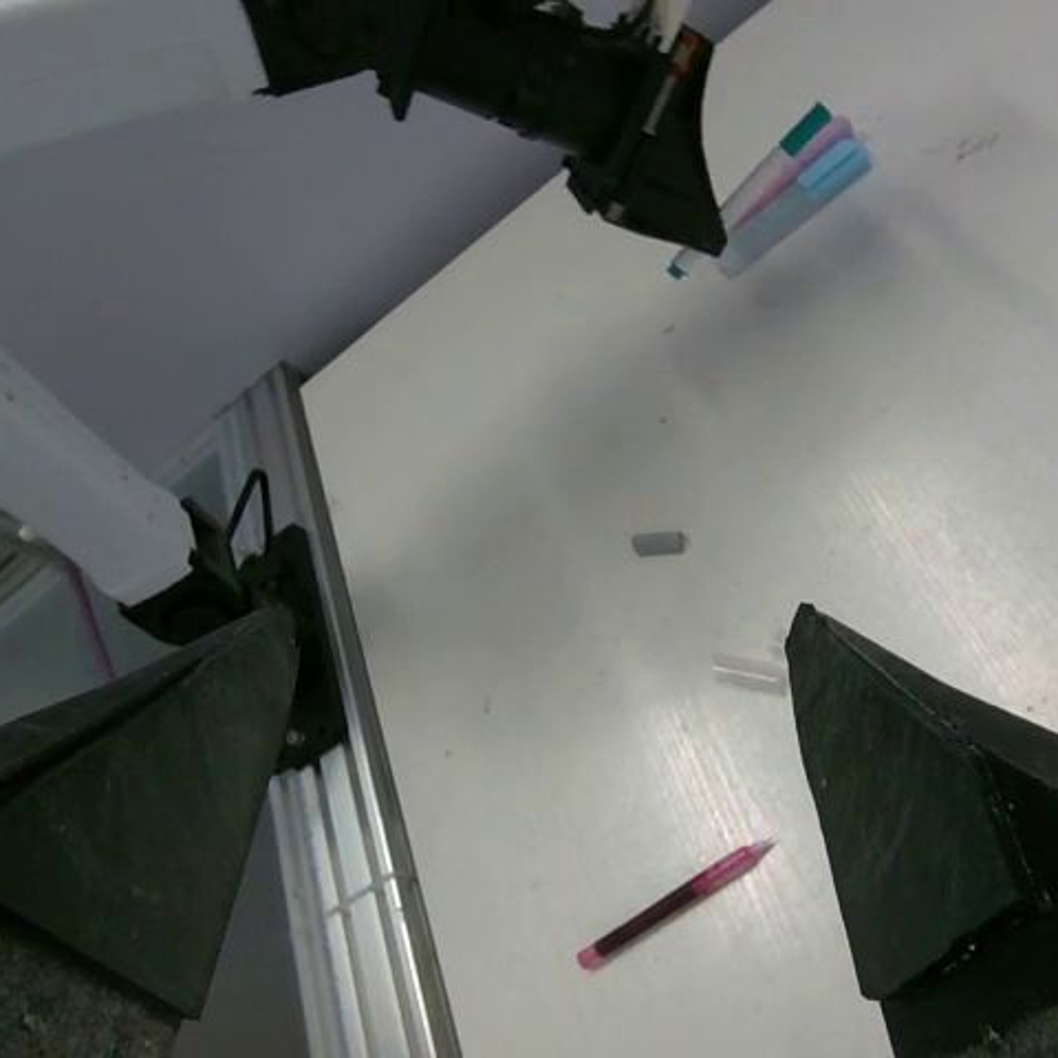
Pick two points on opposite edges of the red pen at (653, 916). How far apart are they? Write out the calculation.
Real size: about 12.2 cm
Edge pixels: (581, 962), (773, 841)
Size in pixels = sqrt((773 - 581)^2 + (962 - 841)^2) = 227 px
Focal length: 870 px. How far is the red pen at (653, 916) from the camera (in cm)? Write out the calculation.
Depth = focal length * real size / size in pixels = 870 * 12.2 / 227 = 46.8 cm
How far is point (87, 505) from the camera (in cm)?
47.9
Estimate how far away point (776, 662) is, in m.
0.47
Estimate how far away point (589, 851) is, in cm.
48.3
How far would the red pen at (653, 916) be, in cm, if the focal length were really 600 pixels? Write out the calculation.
Depth = focal length * real size / size in pixels = 600 * 12.2 / 227 = 32.2 cm
